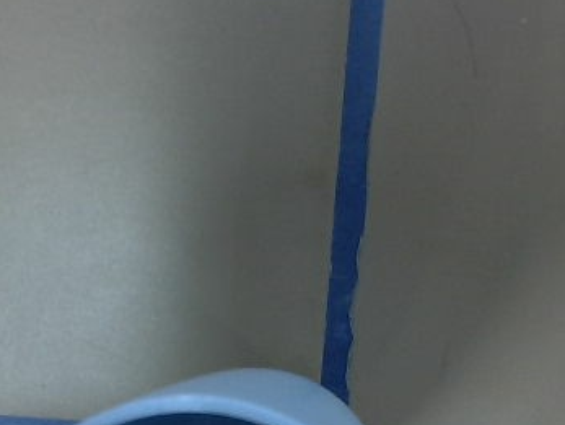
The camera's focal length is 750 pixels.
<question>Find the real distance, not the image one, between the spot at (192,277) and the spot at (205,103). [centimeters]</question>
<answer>5.4 centimeters</answer>
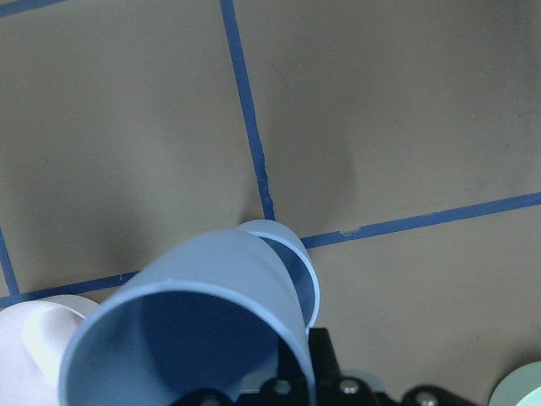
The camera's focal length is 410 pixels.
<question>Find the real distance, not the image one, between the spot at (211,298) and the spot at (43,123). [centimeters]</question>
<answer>22.8 centimeters</answer>
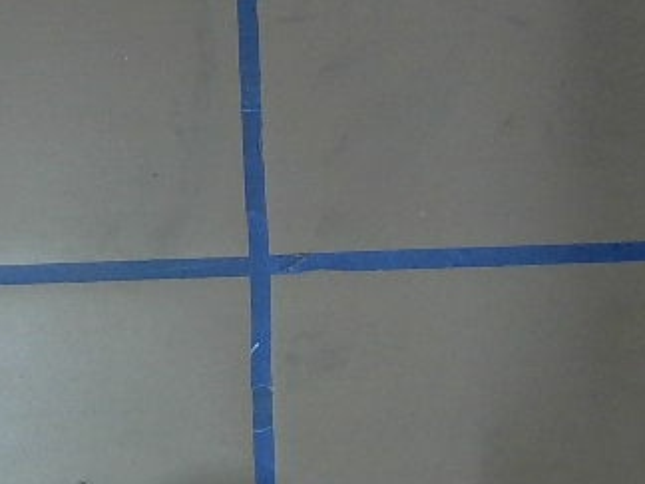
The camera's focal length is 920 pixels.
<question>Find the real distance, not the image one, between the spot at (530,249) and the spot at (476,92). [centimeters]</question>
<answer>8.2 centimeters</answer>
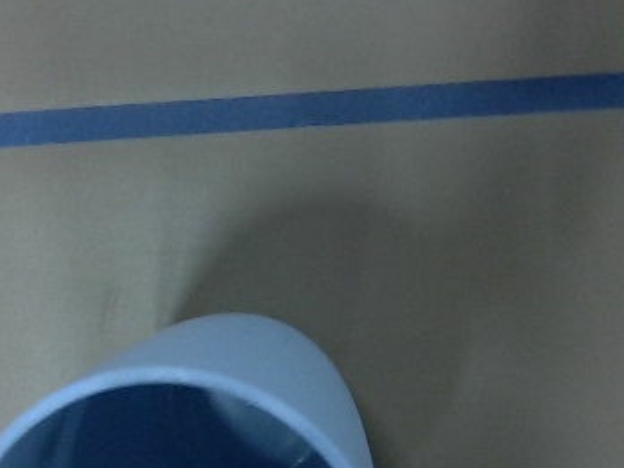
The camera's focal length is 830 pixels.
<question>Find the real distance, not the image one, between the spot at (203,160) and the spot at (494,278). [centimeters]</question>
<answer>8.9 centimeters</answer>
